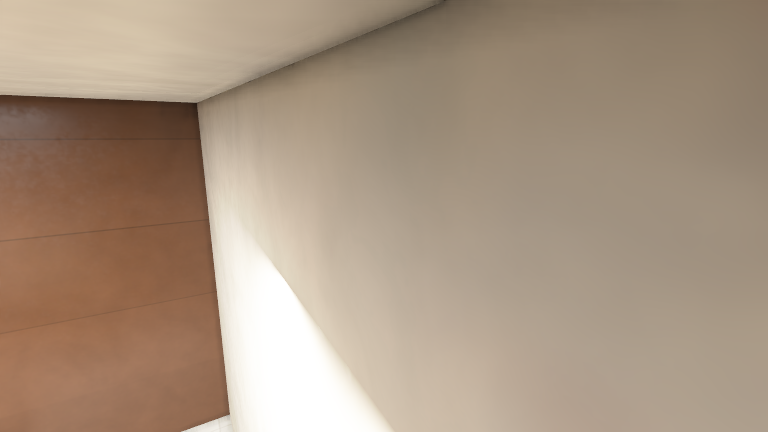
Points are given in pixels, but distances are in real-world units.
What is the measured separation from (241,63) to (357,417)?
1.888 feet

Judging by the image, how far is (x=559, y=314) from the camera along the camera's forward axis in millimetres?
205

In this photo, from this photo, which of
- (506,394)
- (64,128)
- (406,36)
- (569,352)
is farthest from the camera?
(64,128)

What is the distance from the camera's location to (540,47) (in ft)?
0.646

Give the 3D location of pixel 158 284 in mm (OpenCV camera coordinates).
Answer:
(-1669, 507, 2638)

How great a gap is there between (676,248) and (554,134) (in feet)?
0.260

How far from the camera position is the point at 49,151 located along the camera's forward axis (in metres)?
2.164

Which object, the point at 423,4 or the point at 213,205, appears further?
the point at 213,205

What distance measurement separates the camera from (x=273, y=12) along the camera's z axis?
0.975 feet

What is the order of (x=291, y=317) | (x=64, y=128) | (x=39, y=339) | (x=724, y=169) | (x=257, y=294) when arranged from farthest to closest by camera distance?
(x=39, y=339) > (x=64, y=128) > (x=257, y=294) > (x=291, y=317) > (x=724, y=169)

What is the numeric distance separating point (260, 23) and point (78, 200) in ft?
8.826

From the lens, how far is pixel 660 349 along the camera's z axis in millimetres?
162

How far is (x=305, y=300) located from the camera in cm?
66.0

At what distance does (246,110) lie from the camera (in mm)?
952

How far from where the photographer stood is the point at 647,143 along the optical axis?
158 millimetres

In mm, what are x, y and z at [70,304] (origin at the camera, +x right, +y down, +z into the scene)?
(-2108, 595, 2398)

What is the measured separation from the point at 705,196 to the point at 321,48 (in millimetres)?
418

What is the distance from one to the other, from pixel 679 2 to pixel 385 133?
23.7cm

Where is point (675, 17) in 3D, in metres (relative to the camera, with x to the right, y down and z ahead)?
(0.118, -0.080, 0.144)

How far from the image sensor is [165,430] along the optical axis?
2.921 metres

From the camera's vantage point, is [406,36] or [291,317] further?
[291,317]

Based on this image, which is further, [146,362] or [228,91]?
[146,362]

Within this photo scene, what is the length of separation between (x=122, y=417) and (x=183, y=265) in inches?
49.91
